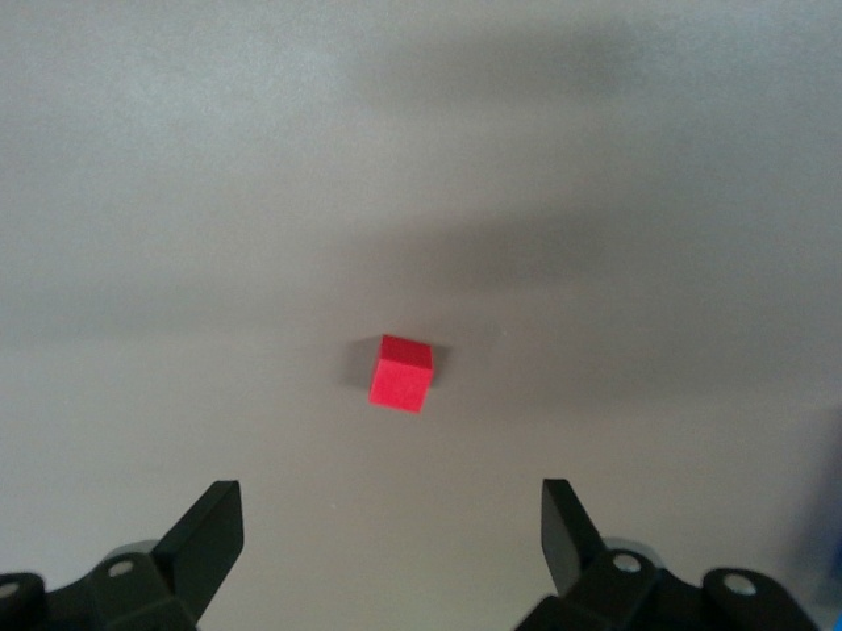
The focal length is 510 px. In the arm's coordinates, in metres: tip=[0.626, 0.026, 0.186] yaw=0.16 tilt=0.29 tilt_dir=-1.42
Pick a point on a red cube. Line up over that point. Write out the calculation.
Red cube: pixel (401, 380)
Going straight down, the gripper lands at: (408, 310)
Gap right in the picture: about -0.005 m
Gap up in the picture: about -0.038 m
Picture right, in the arm's axes = (cos(yaw), sin(yaw)) = (cos(0.16), sin(0.16)) = (0.987, 0.159)
Picture up, in the arm's axes = (-sin(yaw), cos(yaw)) = (-0.159, 0.987)
Move = gap right * picture right + gap up * picture up = -0.005 * (0.987, 0.159) + (-0.038) * (-0.159, 0.987) = (0.001, -0.038) m
Target = tip + move = (0.626, 0.026) + (0.001, -0.038) = (0.627, -0.012) m
Length of the move = sqrt(0.001^2 + (-0.038)^2) = 0.038 m
Lined up to begin with (within 0.02 m)? 0.038 >= 0.02, so no
